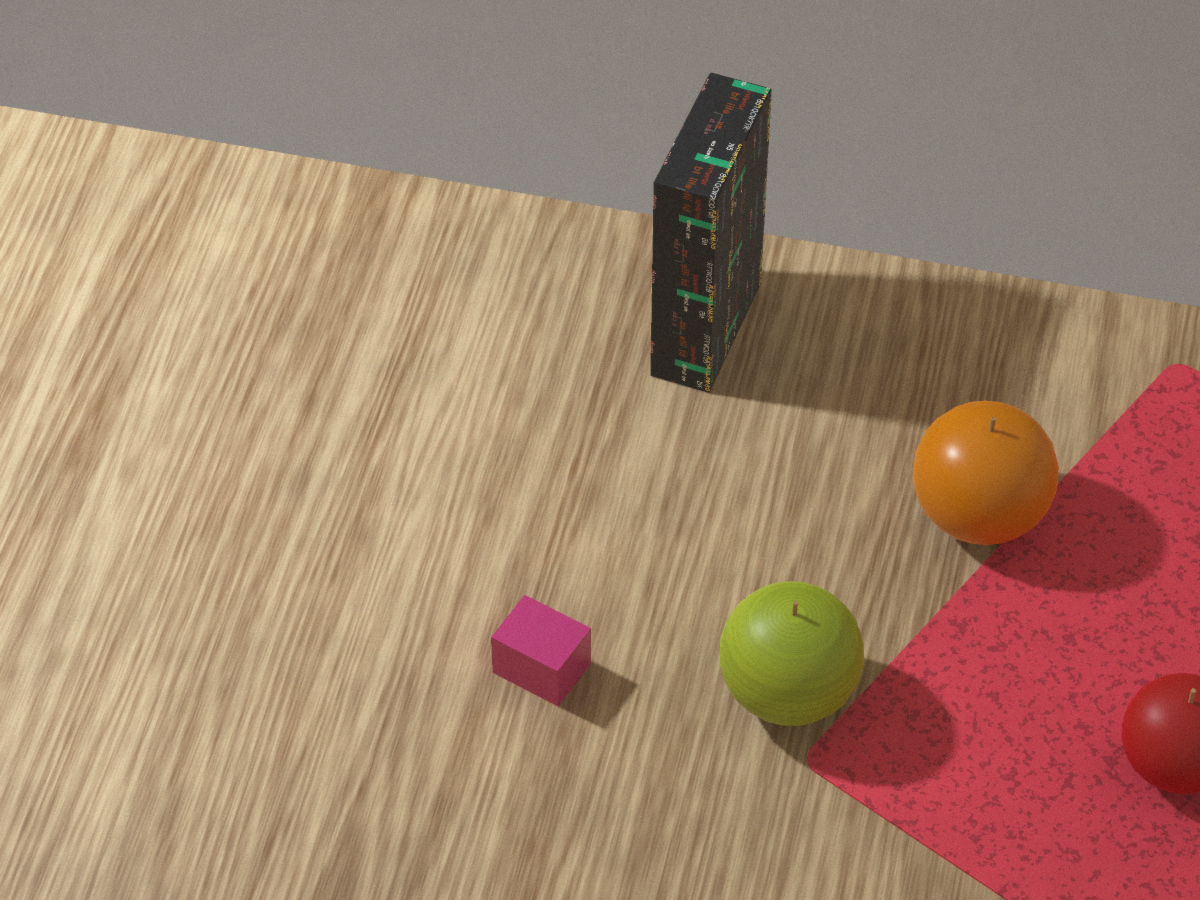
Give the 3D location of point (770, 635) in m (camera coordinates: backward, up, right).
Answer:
(-1.704, -0.097, 0.089)

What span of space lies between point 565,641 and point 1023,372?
0.34 meters

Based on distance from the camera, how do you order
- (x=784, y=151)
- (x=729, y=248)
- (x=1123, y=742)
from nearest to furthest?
(x=1123, y=742), (x=729, y=248), (x=784, y=151)

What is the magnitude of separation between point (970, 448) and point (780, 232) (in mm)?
1436

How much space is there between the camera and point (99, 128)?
203.3 cm

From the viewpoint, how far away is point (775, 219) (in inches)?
126.33

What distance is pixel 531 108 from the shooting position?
130.12 inches

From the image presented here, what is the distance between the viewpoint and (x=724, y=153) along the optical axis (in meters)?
1.79

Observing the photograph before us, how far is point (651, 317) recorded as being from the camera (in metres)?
1.86

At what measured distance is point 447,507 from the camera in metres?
1.85

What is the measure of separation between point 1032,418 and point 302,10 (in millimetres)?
1737

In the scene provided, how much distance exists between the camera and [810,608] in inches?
67.43

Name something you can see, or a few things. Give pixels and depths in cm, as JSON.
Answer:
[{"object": "block", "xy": [541, 650], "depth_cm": 174.3}]

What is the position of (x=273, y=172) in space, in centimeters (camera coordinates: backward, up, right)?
(-201.0, 17.0, -20.1)

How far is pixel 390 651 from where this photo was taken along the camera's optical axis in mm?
1783

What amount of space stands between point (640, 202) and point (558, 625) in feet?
4.95

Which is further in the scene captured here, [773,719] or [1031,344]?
[1031,344]

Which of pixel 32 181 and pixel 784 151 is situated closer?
pixel 32 181
